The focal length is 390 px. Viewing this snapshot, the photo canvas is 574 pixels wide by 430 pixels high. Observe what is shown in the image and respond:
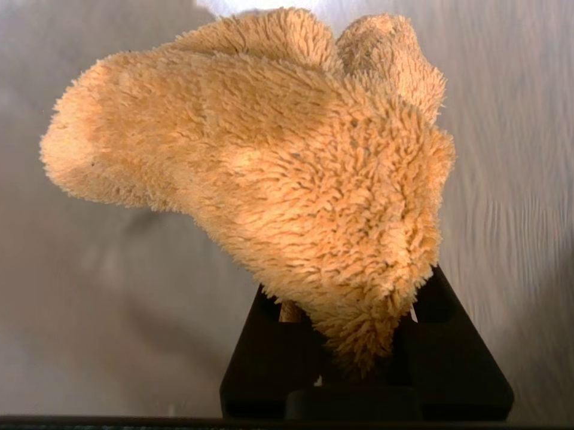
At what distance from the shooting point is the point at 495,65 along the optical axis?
0.257m

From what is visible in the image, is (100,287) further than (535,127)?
Yes

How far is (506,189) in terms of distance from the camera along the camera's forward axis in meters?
0.311

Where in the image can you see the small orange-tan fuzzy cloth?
(263, 180)

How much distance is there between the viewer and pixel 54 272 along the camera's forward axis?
309 millimetres

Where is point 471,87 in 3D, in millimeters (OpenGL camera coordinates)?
(131, 91, -264)

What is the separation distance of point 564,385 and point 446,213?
1.250 ft

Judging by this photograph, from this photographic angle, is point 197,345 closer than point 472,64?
No

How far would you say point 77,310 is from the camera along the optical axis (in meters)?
0.331

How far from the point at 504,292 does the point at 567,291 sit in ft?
0.266

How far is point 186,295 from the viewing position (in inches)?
13.53

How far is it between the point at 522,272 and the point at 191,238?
317 mm

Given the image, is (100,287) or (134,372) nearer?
(100,287)

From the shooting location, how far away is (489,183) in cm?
30.6

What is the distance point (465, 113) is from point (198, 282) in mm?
255

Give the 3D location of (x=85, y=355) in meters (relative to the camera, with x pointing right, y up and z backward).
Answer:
(-0.182, -0.127, -0.357)

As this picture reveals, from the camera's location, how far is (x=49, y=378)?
1.194ft

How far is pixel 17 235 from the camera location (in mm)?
289
